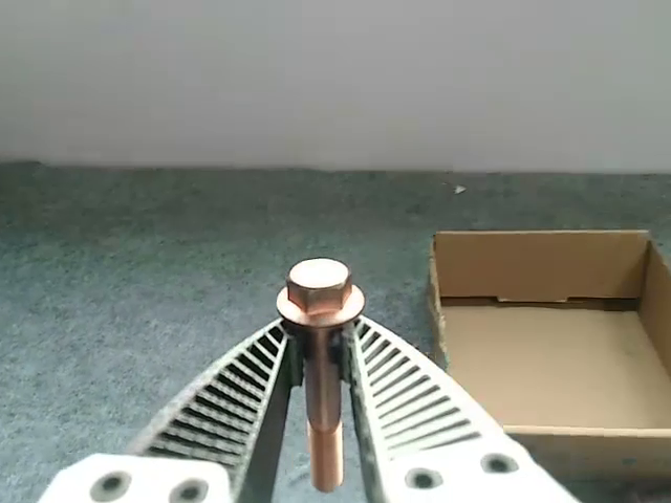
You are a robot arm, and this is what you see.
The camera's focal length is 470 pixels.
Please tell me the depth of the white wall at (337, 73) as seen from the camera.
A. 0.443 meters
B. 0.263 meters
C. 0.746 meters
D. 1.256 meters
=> A
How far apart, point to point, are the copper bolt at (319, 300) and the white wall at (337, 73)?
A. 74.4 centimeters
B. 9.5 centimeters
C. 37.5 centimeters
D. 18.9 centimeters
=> C
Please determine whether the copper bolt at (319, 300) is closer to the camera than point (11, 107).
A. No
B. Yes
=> B
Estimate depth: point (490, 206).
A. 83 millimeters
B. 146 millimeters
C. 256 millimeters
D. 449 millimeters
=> D
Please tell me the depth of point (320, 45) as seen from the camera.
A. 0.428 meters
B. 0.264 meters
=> A
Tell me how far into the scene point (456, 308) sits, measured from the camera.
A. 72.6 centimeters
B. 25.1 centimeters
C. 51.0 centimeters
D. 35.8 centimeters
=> D
